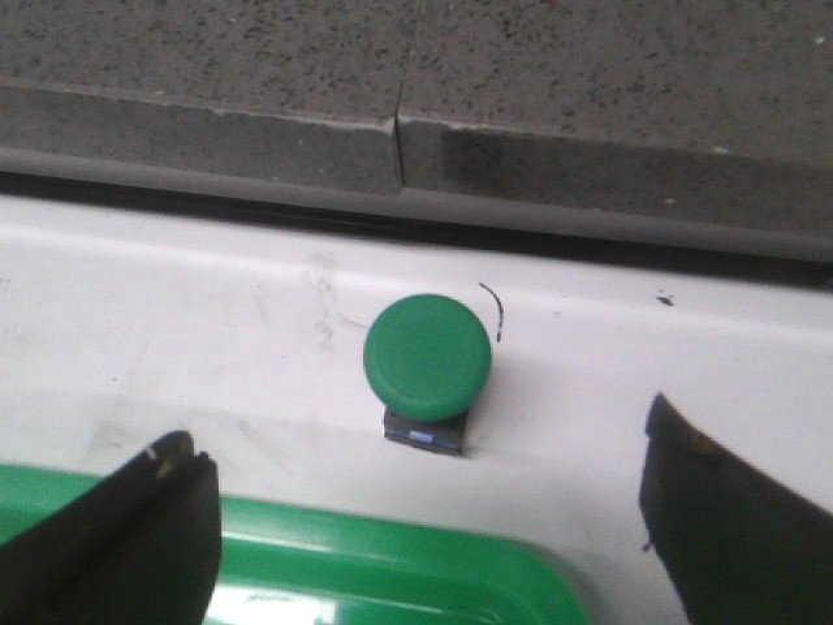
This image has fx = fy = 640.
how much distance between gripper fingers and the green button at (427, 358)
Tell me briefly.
Distance from the claw tips to the green button at (427, 358) is estimated at 72 millimeters.
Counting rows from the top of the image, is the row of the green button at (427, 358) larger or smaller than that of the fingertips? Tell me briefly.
The row number is smaller for the green button at (427, 358).
